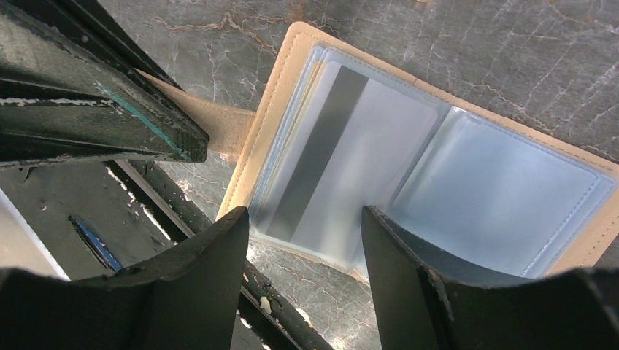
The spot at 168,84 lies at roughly 110 millimetres from the camera.
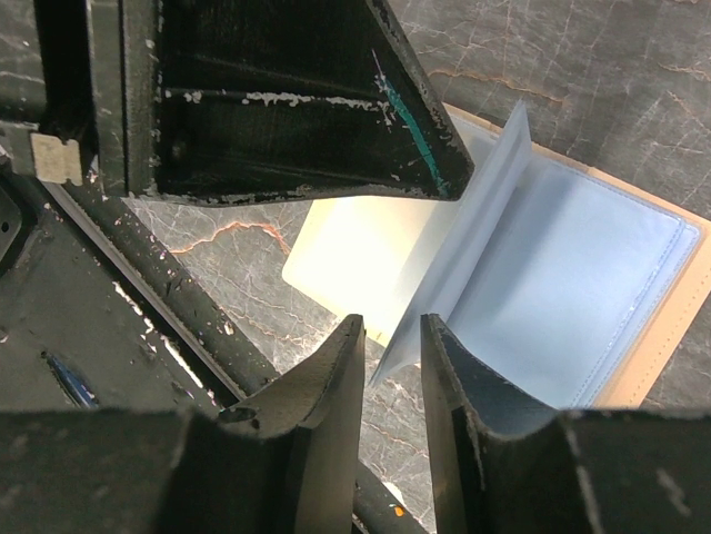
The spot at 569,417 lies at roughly 33 millimetres from the camera.
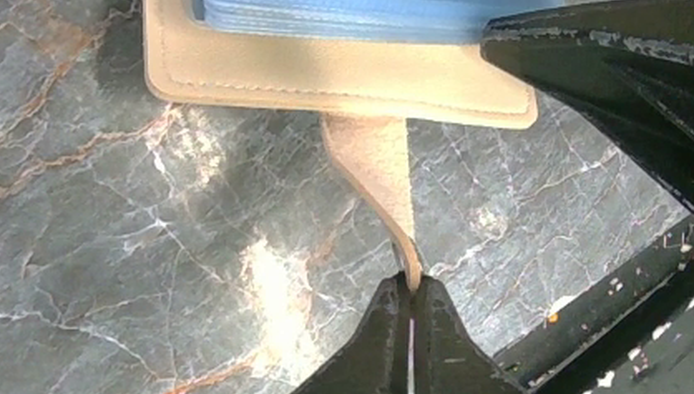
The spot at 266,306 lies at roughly 194 millimetres from the camera.
